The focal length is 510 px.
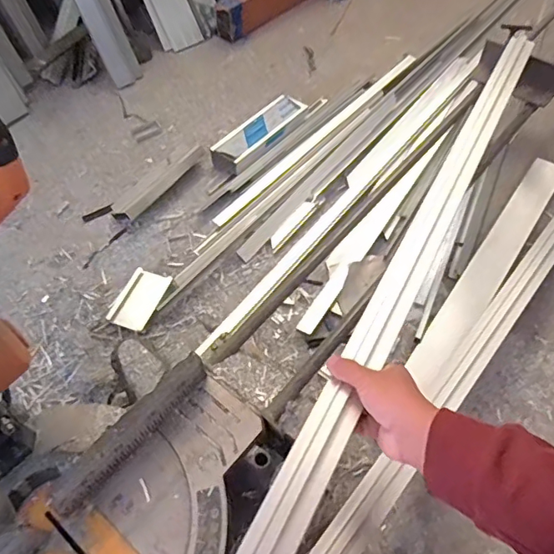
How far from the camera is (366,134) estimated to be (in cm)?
109.5

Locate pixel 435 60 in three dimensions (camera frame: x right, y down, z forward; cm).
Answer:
(39.2, -53.4, 125.4)

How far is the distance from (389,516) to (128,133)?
0.94m

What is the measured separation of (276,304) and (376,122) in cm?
56.2

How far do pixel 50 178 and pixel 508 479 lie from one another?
103.4 centimetres

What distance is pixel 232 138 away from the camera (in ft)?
3.49

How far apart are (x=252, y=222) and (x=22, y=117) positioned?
657 millimetres

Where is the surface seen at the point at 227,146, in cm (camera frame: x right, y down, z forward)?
(-10.3, -27.0, 105.2)

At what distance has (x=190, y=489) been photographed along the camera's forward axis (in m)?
0.60

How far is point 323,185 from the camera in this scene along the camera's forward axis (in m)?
1.03

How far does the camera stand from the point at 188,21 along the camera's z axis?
134.1cm

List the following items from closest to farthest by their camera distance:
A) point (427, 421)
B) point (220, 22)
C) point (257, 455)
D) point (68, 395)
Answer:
point (427, 421) < point (257, 455) < point (68, 395) < point (220, 22)

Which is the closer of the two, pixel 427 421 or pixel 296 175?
pixel 427 421

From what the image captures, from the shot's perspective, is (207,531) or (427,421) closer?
(427,421)

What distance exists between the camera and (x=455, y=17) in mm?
1382

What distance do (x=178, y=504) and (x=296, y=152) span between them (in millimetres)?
746

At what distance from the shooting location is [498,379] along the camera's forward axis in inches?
31.53

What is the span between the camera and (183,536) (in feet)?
1.87

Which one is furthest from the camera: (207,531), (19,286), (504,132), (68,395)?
(504,132)

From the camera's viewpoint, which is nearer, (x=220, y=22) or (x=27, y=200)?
(x=27, y=200)

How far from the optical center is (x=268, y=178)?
104.2 centimetres

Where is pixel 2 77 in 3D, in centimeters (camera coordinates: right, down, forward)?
(-62.2, -45.3, 115.4)

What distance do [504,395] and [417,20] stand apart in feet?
3.54
